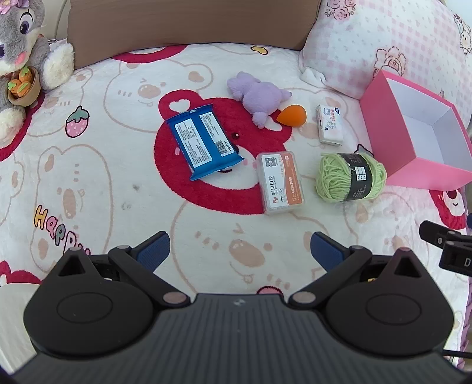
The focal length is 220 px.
<question>Which direction, right or left, must x grow across the image so that the green yarn ball at (351,176) gets a larger x than the orange label at (279,182)?</question>
<answer>right</answer>
<question>If this photo were mirrored side-to-side, on which side of centre would the open pink box at (413,165) be: left or right?</question>
<answer>left</answer>
<question>Does the blue wipes pack at (203,140) sit sideways between the orange sponge egg at (292,115) and the image's left edge?</question>
<answer>yes</answer>
